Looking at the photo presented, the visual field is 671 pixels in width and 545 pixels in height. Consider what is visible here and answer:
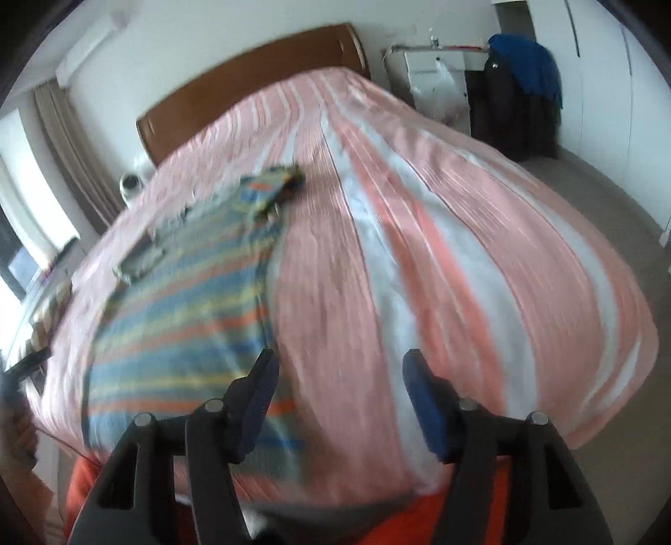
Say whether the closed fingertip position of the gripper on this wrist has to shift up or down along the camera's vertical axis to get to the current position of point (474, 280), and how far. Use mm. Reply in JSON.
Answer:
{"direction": "up", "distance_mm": 42}

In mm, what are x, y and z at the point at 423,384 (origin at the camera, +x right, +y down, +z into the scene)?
(32, 36, 88)

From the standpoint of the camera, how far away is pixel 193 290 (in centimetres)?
28.2

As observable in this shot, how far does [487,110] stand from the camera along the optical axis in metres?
1.15

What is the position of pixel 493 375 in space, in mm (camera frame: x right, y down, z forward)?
(107, 61, 146)

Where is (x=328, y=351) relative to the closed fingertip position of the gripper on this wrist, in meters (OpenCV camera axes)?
(-0.009, 0.013, 0.063)

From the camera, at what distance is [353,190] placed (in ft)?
1.12

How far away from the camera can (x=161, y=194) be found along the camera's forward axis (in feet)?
2.67

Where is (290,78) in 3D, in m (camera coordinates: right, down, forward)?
(-0.298, -1.301, 1.182)

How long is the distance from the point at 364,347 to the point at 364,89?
1.42m

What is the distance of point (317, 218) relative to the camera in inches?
12.71

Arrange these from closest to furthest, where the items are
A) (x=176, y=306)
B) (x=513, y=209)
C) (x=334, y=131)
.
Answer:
1. (x=513, y=209)
2. (x=176, y=306)
3. (x=334, y=131)

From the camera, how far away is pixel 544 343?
137mm

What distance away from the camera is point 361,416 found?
0.529 ft

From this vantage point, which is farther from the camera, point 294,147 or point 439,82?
point 439,82

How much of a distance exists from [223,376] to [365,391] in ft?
0.40

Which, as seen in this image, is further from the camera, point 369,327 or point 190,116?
point 190,116

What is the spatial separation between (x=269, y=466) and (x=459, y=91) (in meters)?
1.85

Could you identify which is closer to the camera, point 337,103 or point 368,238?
point 368,238

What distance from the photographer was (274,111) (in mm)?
1125

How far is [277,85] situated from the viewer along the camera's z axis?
1155mm

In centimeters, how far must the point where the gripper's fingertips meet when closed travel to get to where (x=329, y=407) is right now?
6.4

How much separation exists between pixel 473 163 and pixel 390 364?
0.30 m

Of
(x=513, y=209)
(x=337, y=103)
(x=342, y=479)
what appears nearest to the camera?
(x=342, y=479)

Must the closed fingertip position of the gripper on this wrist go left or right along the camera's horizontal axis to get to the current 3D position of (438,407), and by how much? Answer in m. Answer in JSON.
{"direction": "right", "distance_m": 0.032}

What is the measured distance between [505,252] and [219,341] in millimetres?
272

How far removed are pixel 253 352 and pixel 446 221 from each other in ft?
0.72
